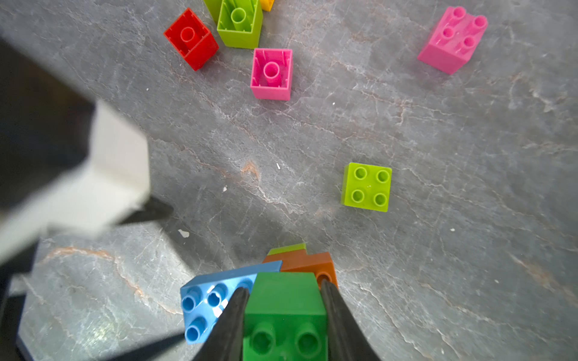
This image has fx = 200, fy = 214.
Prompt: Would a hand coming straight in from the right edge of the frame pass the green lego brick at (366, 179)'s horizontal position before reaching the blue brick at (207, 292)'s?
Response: yes

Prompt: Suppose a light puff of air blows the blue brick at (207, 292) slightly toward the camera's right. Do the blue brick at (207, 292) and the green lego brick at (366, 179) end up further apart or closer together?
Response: closer together

